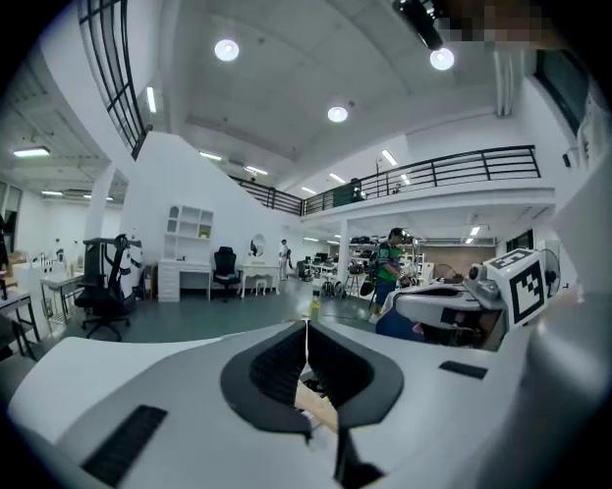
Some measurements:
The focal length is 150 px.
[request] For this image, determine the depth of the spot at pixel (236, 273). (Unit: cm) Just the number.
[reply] 325.2
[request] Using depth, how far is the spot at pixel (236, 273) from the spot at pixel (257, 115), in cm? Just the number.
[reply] 552.4
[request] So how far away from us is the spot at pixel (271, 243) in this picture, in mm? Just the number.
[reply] 4108
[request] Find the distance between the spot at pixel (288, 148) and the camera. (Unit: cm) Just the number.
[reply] 598.1
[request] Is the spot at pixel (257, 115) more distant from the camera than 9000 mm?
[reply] no
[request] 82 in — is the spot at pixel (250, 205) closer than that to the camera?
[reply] no
